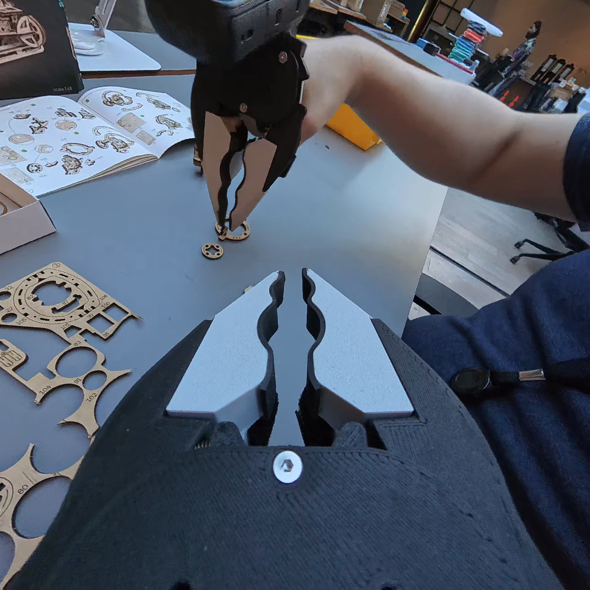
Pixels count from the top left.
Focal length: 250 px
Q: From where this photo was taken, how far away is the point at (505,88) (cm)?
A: 332.2 cm
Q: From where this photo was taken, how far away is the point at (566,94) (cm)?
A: 449.6 cm
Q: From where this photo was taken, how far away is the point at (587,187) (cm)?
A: 24.0 cm
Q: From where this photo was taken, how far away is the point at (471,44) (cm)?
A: 443.2 cm
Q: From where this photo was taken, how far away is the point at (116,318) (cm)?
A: 19.7 cm
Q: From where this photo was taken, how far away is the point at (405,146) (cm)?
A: 27.9 cm
